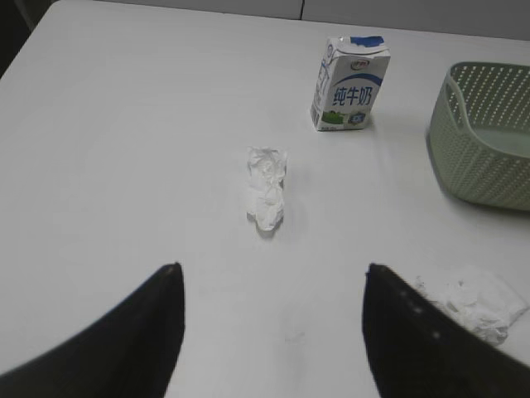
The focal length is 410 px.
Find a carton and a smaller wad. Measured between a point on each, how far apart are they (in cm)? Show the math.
Carton: pixel (348, 84), depth: about 45.4 cm
Smaller wad: pixel (267, 187), depth: about 41.0 cm
Gap across the image: about 14.6 cm
Depth gap = 45.4 - 41.0 = 4.4 cm
Distance = sqrt(gap across the image^2 + depth gap^2) = sqrt(14.6^2 + 4.4^2) = 15.2 cm
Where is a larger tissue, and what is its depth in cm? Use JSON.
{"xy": [472, 300], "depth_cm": 35.9}
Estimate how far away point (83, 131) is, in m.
0.464
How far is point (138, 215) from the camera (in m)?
0.397
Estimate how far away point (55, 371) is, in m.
0.067
